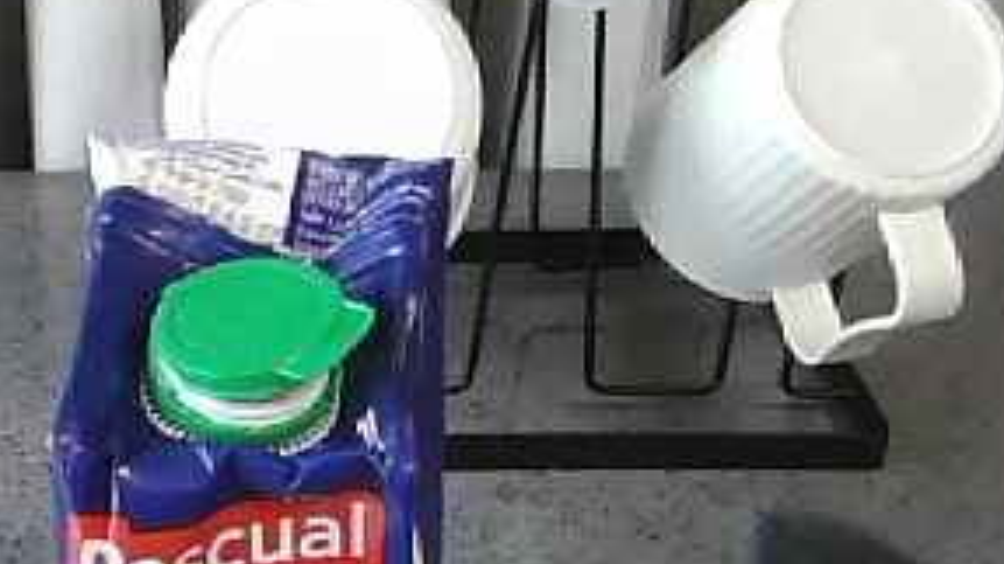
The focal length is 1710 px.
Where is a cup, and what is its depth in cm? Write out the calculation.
Position in the image: (806, 145)
Edges: (706, 289), (997, 21)
Apparent size = sqrt((997 - 706)^2 + (289 - 21)^2) = 396 px
Physical size: about 11.3 cm
Distance = focal length * physical size / apparent size = 1710 * 11.3 / 396 = 48.8 cm
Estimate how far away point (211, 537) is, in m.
0.260
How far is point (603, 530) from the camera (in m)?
0.515
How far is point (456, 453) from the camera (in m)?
0.533
